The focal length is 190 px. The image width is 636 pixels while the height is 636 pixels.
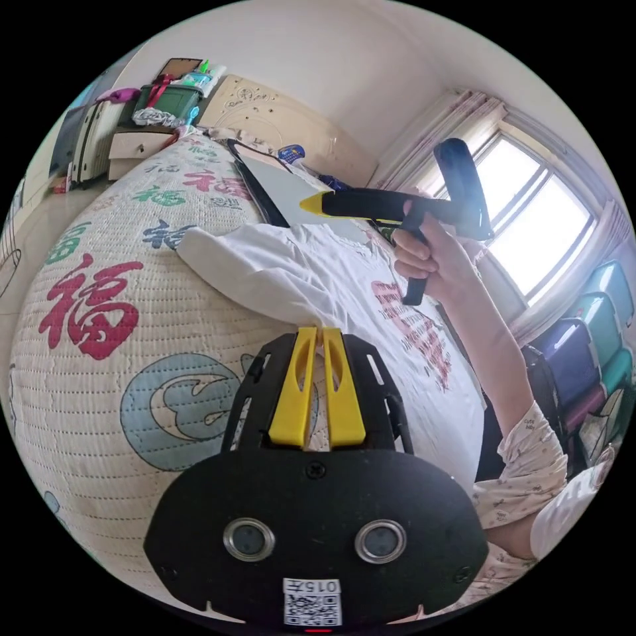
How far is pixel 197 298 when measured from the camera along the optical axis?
0.718 ft

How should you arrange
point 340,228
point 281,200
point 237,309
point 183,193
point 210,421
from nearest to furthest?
point 210,421 < point 237,309 < point 183,193 < point 281,200 < point 340,228

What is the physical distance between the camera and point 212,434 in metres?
0.143

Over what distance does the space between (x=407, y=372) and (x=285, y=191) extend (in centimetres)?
88.5

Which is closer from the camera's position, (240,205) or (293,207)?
(240,205)

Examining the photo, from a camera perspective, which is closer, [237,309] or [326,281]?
[237,309]

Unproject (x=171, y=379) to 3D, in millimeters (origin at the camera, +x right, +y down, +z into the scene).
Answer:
(-151, 55, 148)

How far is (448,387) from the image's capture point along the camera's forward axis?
1.470 ft

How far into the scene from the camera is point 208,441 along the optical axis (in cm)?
13.6

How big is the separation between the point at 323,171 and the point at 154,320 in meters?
3.126

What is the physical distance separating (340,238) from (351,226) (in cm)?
39.3

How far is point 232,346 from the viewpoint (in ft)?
0.701

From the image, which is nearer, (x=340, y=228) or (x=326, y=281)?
(x=326, y=281)

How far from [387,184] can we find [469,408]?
3125 mm

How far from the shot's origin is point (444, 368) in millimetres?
506

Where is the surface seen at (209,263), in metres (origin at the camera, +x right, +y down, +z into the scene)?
(-0.168, -0.092, 0.240)

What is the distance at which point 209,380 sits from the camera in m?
0.174

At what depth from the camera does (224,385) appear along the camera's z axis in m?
0.181

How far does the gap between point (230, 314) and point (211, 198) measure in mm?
421

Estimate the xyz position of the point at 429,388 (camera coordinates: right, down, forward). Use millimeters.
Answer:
(259, 151, 385)

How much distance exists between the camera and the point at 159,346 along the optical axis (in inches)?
6.18

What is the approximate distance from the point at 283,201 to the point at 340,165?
267.1 centimetres

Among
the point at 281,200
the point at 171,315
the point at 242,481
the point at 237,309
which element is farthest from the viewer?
the point at 281,200
